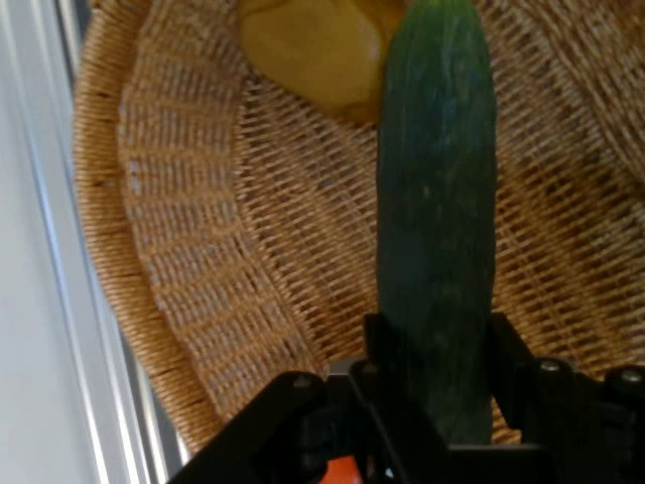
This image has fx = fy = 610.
Give me the depth of the cucumber located at (436, 231). (in millimeters)
Answer:
160 millimeters
Which is closest to the camera between pixel (249, 51) and pixel (375, 400)?
Answer:
Pixel (375, 400)
Estimate how far from the lens the yellow fruit located at (306, 50) is. (in millimeters)
Answer:
264 millimeters
is pixel (440, 222) nearer to camera compared to pixel (502, 257)
Write 1 for yes and 0 for no.
Answer:
1
Is pixel (95, 425) set back farther from the camera than pixel (275, 282)? Write 1 for yes and 0 for no.
Answer:
1
